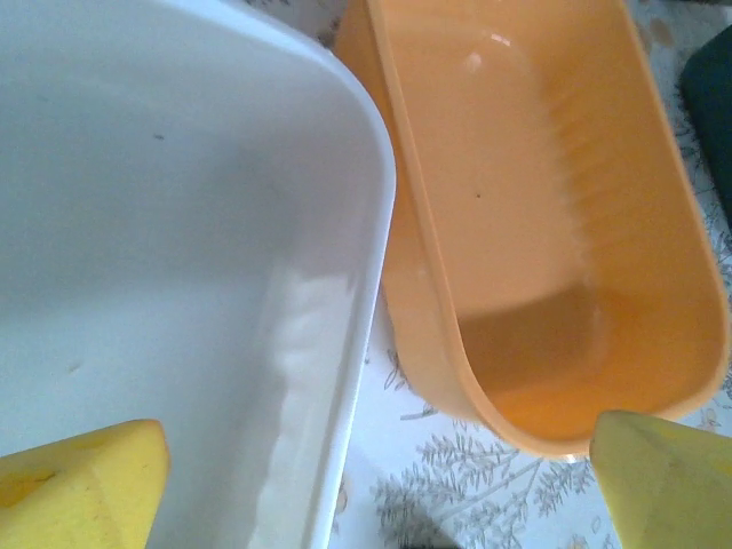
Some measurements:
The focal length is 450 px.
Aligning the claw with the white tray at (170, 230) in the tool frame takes 3.2 inches left and 0.4 inches up.
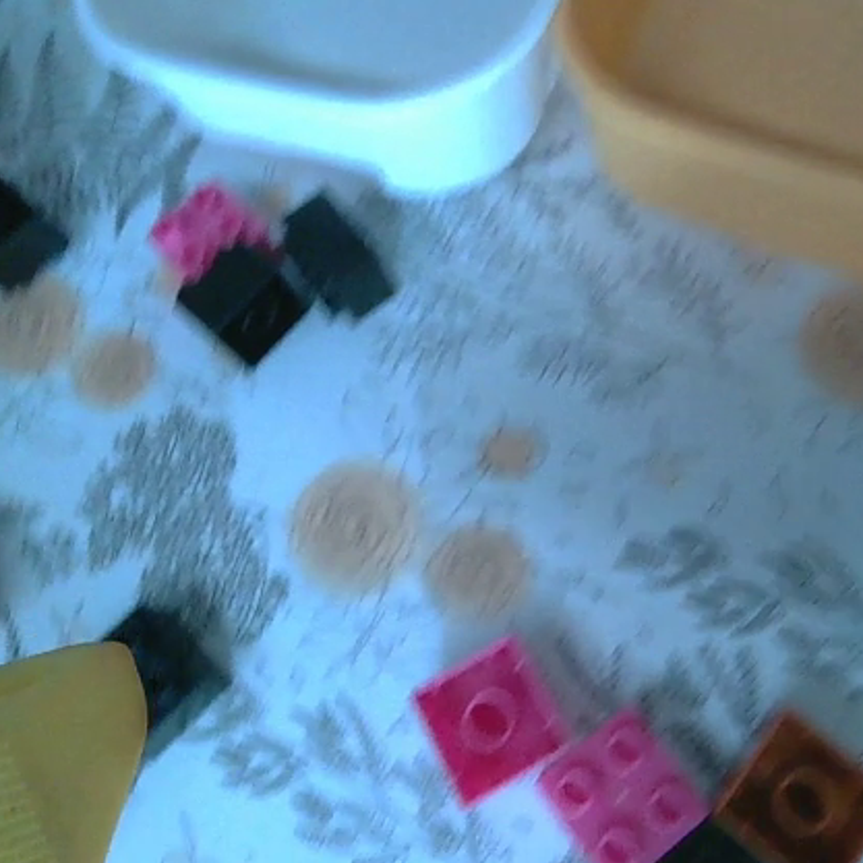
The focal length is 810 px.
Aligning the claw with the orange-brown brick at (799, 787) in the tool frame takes 2.8 inches right and 4.1 inches down.
